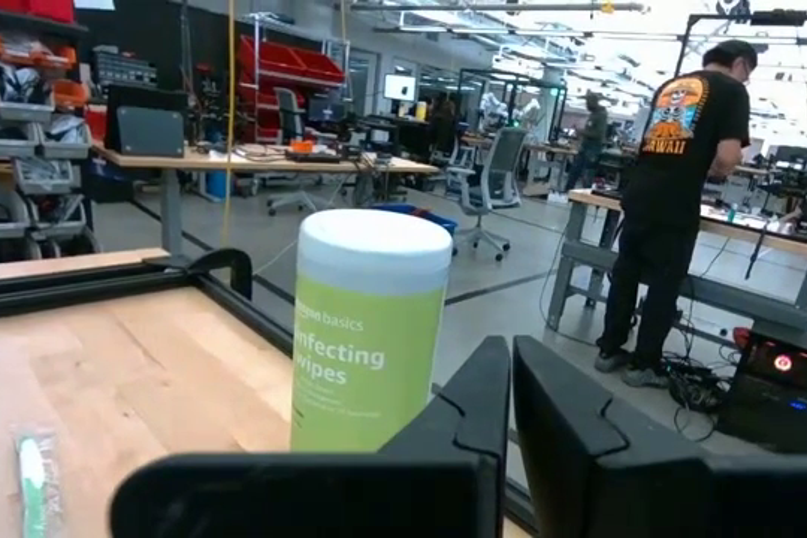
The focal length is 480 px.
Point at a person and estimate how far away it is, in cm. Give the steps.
Position in the image: (676, 195)
Edge pixels: (618, 368), (727, 40)
Size in the image = √((727 - 618)² + (368 - 40)²) = 346 px
Actual size ≈ 152.4 cm
Distance from the camera = focal length · actual size / size in the image = 480 · 152.4 / 346 = 211.4 cm
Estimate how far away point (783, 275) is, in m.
2.224
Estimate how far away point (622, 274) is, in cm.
223.0
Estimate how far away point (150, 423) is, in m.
0.416
